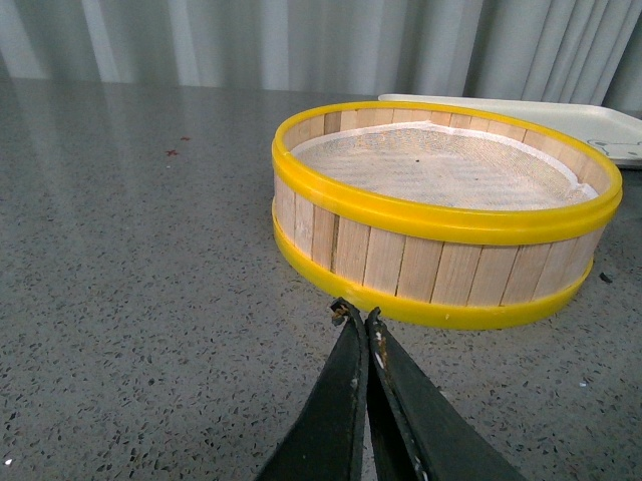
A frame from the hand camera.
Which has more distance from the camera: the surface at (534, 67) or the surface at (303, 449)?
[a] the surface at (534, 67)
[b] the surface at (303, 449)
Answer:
[a]
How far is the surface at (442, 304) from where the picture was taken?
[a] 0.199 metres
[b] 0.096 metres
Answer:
[a]
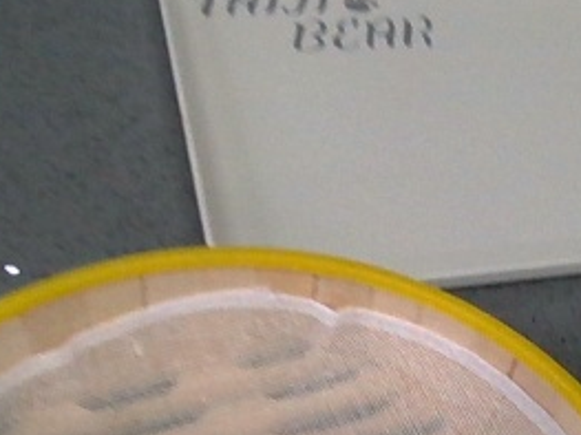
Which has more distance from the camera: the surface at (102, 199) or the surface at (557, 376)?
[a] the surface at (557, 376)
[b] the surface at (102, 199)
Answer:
[b]
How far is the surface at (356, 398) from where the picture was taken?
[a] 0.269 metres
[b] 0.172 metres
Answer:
[a]
